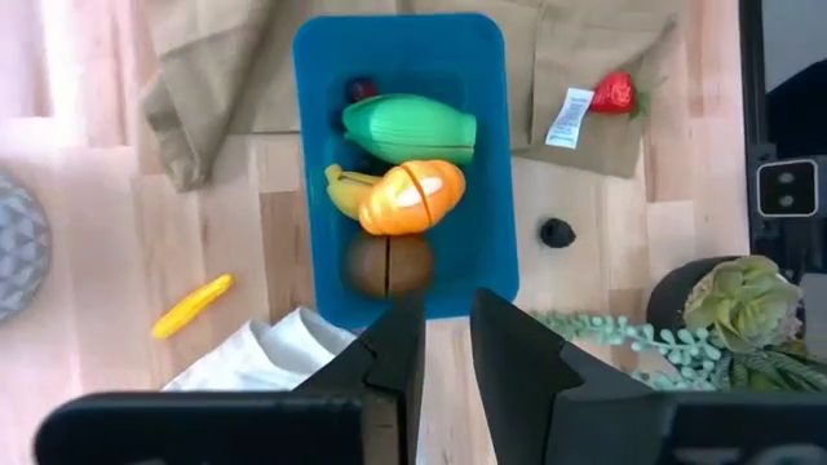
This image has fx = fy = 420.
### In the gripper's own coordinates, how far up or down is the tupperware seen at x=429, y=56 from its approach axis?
The up/down move of the end effector in its own frame that lines it up with the tupperware seen at x=429, y=56 is 7 centimeters up.

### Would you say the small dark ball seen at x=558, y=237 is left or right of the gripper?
For the small dark ball seen at x=558, y=237, it's right.

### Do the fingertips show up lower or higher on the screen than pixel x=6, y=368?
The fingertips are higher in the photo.

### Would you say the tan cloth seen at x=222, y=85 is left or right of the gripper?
For the tan cloth seen at x=222, y=85, it's left.

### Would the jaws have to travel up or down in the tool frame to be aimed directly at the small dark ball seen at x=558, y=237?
To aim directly at the small dark ball seen at x=558, y=237, the end effector must shift, in its own frame, down.

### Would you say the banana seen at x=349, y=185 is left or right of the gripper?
For the banana seen at x=349, y=185, it's left.

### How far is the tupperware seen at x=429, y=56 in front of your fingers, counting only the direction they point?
Estimated 21 centimeters.

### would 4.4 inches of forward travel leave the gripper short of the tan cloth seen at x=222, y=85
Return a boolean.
True

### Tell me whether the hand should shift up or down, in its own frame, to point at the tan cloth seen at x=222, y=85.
In gripper coordinates, pointing straight at the tan cloth seen at x=222, y=85 requires the gripper to move up.

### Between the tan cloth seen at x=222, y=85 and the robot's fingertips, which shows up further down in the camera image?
In the camera image, the robot's fingertips appear further down.

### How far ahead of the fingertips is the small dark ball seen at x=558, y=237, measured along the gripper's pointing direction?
20 centimeters in the pointing direction.

